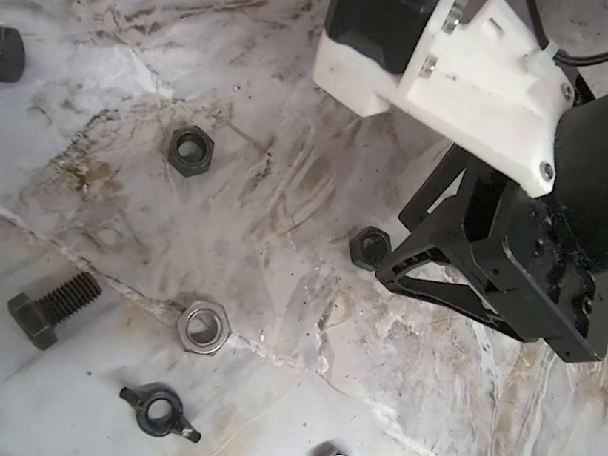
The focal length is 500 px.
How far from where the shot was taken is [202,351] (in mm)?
237

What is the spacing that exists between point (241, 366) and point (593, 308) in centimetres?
16.3

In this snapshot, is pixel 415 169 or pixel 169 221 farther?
pixel 415 169

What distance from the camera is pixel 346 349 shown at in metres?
0.27

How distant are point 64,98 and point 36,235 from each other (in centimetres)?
6.3

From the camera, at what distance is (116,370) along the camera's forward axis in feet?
0.78

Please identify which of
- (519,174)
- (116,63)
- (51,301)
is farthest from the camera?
(116,63)

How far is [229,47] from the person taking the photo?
0.924 ft

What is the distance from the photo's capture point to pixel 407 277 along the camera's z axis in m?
0.24

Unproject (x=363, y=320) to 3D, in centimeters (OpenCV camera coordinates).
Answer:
(3.4, 5.0, 27.7)

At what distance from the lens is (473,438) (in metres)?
0.28

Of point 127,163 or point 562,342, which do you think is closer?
point 562,342

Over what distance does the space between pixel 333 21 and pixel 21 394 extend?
0.20 m

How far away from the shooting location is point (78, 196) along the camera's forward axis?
24.6 cm

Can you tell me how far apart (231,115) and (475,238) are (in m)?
0.15

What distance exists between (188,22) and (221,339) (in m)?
0.16

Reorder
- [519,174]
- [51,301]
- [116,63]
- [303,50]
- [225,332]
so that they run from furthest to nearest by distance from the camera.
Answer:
[303,50] > [116,63] > [225,332] > [51,301] > [519,174]

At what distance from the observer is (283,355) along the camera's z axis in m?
0.26

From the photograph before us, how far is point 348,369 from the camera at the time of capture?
26.9 cm

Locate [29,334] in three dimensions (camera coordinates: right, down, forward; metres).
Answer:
(-0.114, 0.042, 0.211)

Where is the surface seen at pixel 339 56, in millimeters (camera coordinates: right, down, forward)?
(12, -53, 172)

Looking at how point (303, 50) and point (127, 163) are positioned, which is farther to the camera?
point (303, 50)

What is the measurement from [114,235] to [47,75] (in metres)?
0.08
